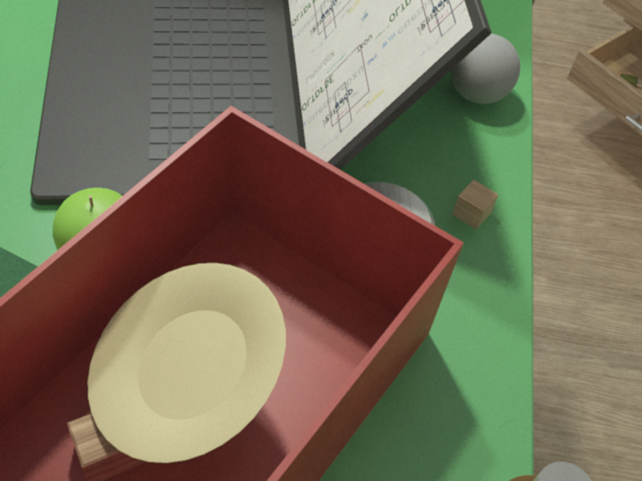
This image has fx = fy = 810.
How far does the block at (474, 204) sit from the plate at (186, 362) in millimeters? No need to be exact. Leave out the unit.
289
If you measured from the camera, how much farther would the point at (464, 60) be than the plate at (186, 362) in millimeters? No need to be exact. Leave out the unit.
222
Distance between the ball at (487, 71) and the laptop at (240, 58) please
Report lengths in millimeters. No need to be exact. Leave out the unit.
238
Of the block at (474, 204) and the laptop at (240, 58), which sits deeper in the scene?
laptop
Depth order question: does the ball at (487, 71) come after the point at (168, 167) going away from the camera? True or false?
true
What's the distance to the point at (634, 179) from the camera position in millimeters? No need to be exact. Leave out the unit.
1913
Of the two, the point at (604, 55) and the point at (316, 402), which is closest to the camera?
point at (316, 402)
